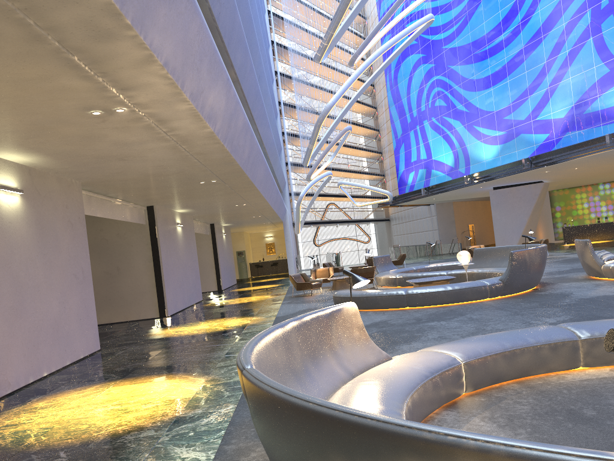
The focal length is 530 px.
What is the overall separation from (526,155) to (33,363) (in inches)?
1037

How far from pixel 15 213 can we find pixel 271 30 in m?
41.1

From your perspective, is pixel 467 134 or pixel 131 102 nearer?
pixel 131 102

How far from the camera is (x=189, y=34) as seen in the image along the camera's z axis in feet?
18.2

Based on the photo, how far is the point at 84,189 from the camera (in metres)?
11.8

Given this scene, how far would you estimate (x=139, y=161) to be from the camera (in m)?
9.53

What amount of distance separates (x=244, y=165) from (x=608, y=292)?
7.95m

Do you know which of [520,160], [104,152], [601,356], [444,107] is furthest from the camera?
[444,107]

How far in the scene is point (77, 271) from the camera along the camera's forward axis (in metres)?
10.2

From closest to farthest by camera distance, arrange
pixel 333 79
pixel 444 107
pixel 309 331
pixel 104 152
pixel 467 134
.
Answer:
1. pixel 309 331
2. pixel 104 152
3. pixel 467 134
4. pixel 444 107
5. pixel 333 79

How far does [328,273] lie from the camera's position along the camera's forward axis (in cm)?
2080

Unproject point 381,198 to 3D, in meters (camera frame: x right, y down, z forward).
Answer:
(8.30, -5.63, 59.54)

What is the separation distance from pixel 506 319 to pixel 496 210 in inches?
1058

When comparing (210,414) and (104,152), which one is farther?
(104,152)

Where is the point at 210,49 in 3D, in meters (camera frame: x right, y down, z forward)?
(-1.17, -2.41, 6.44)

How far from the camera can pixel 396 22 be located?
924 inches

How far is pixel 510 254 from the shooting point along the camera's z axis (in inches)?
451

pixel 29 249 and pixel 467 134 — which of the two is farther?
pixel 467 134

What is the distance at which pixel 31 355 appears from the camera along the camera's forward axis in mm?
8193

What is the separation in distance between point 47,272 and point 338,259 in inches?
1265

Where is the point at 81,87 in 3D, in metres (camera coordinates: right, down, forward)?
(-2.32, -1.65, 5.46)

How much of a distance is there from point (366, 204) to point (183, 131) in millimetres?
33370

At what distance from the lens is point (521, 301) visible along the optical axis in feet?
34.8
